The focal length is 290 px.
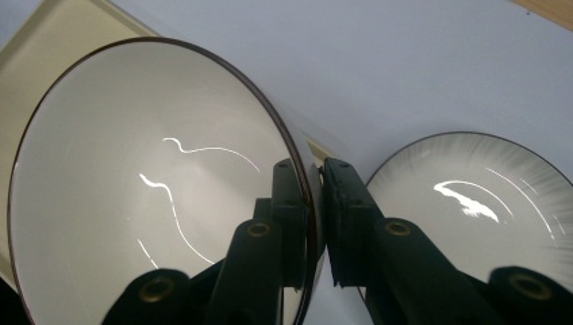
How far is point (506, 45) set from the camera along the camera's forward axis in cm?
27.4

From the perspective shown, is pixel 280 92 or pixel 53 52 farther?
pixel 53 52

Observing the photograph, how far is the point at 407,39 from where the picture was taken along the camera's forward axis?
0.932ft

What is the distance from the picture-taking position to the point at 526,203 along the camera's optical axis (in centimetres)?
22.9

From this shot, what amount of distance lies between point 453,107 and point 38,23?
438 mm

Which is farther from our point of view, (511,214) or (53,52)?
(53,52)

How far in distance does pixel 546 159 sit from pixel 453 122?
3.26 inches

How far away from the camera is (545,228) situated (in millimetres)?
225

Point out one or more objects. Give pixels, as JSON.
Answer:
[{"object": "bowl", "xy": [134, 188]}]

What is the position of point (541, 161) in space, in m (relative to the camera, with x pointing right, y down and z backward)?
(0.198, 0.000, -0.226)

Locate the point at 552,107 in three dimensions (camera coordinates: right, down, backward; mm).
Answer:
(238, -49, -261)

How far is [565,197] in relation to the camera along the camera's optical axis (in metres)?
0.222

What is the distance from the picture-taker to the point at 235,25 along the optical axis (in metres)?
0.303

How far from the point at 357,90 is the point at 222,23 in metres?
0.156

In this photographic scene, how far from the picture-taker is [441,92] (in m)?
0.273

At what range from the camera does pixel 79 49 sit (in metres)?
0.312

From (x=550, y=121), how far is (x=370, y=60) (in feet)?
0.549

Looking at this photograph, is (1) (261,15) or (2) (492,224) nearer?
(2) (492,224)
